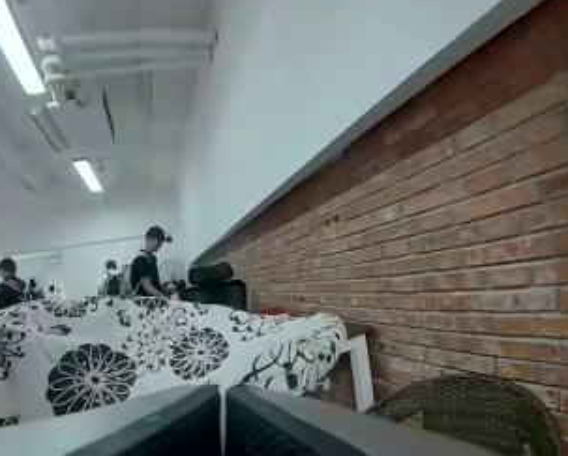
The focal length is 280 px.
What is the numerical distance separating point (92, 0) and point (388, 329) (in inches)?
117.18

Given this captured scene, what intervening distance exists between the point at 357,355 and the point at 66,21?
313.4 centimetres

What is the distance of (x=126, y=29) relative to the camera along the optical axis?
2.042 meters

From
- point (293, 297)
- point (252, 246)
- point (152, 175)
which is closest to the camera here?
point (293, 297)

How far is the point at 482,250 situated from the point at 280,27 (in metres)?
1.169

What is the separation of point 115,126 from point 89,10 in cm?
173.5

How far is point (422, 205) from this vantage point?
2.829 ft

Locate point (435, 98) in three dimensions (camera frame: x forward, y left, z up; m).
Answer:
(0.759, -0.437, 0.364)

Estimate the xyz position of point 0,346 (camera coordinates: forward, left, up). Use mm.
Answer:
(169, 259, -109)

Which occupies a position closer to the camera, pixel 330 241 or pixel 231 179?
pixel 330 241

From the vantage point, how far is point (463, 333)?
74.7cm

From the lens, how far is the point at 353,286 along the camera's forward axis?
3.943ft

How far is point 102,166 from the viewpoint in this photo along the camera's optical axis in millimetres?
3901

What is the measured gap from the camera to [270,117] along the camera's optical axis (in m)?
1.386

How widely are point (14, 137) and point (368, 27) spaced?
4.724 metres

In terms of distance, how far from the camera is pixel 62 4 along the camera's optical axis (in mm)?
1523

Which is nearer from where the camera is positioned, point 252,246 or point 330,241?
point 330,241

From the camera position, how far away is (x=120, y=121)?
124.95 inches

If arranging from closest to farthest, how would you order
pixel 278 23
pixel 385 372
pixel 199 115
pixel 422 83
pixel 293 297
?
pixel 422 83 → pixel 385 372 → pixel 278 23 → pixel 293 297 → pixel 199 115

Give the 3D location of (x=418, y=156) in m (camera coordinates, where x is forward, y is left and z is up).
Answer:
(0.850, -0.413, 0.217)

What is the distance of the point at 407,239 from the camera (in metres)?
0.926

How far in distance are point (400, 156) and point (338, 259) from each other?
1.784ft

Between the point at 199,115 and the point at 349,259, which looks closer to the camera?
the point at 349,259
